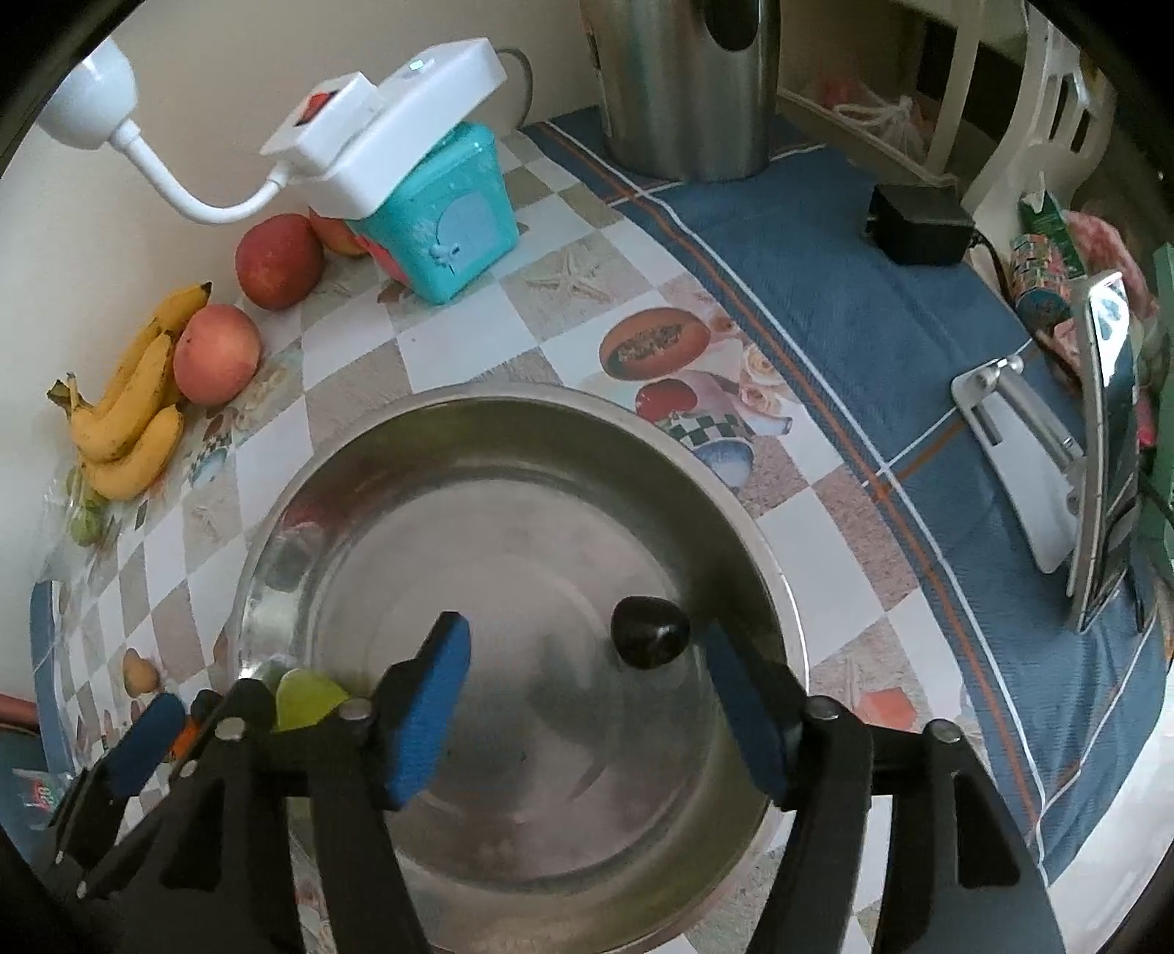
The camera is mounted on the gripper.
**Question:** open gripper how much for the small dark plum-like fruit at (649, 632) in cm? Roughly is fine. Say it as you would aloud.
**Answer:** Three centimetres.

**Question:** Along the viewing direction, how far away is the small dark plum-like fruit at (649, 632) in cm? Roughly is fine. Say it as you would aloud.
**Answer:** Fourteen centimetres.

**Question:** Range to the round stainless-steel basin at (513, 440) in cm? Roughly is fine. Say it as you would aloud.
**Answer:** Seventeen centimetres.

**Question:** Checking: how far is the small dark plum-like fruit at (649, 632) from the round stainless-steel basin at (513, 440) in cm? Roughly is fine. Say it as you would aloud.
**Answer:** Nine centimetres.

